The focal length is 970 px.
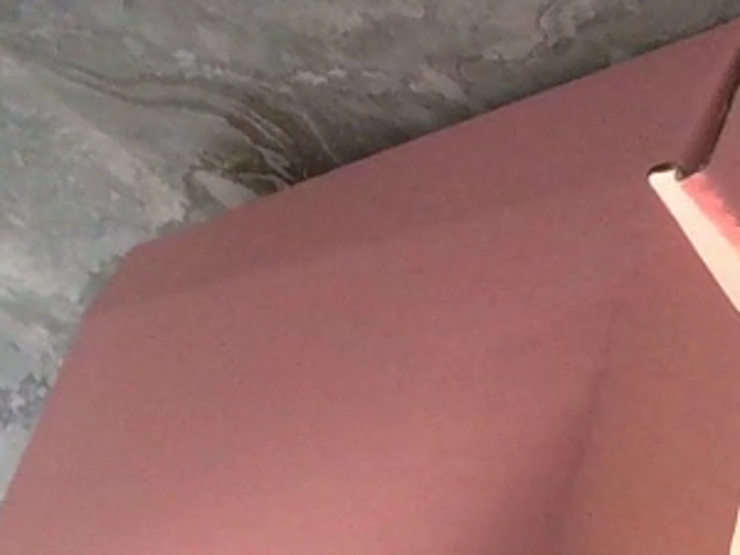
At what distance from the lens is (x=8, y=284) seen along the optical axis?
0.530m

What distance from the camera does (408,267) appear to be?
0.505 ft

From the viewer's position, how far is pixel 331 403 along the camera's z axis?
14.8cm

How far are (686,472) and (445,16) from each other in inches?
3.02

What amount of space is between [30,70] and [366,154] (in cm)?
10.6

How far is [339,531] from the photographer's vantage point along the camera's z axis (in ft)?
0.423

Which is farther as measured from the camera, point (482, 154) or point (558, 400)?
point (482, 154)

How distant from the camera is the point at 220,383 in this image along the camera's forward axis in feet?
0.585

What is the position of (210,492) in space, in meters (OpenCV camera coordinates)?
(-0.026, 0.036, 0.160)

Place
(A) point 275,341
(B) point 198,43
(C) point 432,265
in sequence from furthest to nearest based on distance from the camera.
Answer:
(B) point 198,43, (A) point 275,341, (C) point 432,265

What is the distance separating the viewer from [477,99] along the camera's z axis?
0.163 metres

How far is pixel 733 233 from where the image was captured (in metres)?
0.115

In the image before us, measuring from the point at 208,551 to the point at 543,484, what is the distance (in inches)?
2.59

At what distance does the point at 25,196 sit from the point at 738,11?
0.972 feet

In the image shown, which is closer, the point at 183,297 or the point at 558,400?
the point at 558,400

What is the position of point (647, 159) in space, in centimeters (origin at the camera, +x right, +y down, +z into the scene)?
(3.5, -1.5, 12.0)

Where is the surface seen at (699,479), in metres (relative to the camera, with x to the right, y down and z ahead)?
(0.041, 0.025, 0.118)

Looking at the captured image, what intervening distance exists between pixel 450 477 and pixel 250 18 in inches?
3.88

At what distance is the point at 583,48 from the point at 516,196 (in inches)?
0.91

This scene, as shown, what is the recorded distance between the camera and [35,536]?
0.693 ft

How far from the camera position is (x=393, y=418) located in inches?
5.27

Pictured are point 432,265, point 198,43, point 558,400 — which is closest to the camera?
point 558,400
